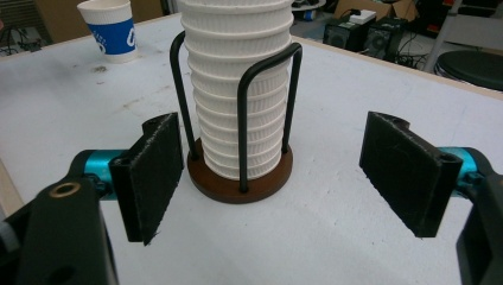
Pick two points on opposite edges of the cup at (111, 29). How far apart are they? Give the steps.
True size ≈ 6.6 cm
Endpoints: (93, 33), (133, 26)
Size in pixels = √((133 - 93)² + (33 - 26)²) = 41 px
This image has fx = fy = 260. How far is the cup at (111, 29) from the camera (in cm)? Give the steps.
Distance = focal length × true size / size in pixels = 260 × 6.6 / 41 = 41.9 cm
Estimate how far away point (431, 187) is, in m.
0.07
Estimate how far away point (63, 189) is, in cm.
6.7
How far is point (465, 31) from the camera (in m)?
1.46
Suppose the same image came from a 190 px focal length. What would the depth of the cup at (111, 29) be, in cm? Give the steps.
Distance = focal length × true size / size in pixels = 190 × 6.6 / 41 = 30.6 cm
